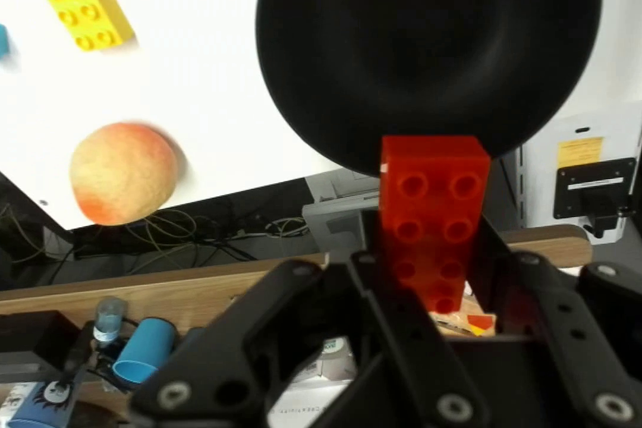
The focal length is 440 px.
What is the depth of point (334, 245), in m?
1.239
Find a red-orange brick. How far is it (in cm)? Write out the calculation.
Pixel: (429, 196)
Edges: (380, 220), (478, 226)
Span in the image = √((478 − 380)² + (226 − 220)²) = 98 px
Physical span ≈ 3.3 cm
Distance = focal length × physical span ÷ span in the image = 440 × 3.3 ÷ 98 = 14.8 cm
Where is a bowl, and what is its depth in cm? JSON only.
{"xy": [328, 89], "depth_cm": 28.1}
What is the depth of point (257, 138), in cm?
35.0
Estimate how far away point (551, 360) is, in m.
0.082
